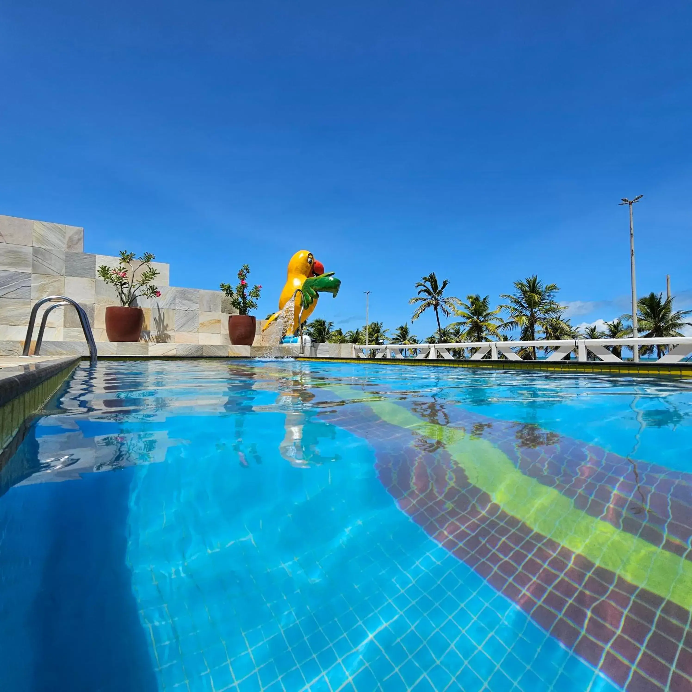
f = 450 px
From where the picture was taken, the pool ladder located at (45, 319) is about 4.643 m away.
